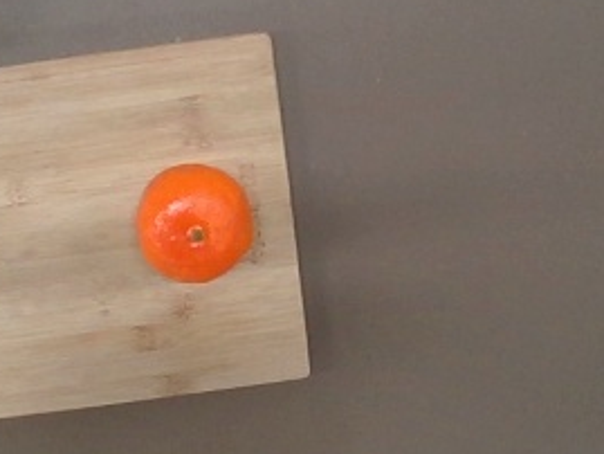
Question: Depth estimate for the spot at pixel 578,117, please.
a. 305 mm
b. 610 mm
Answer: b.

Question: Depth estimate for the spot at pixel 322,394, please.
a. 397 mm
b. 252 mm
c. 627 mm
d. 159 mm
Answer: c.

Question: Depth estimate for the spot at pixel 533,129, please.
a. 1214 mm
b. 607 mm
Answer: b.

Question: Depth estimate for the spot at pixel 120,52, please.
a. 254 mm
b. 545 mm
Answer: b.

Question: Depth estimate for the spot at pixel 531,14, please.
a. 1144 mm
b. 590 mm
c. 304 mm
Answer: b.

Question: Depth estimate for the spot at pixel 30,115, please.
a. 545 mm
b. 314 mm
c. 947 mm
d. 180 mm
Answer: a.

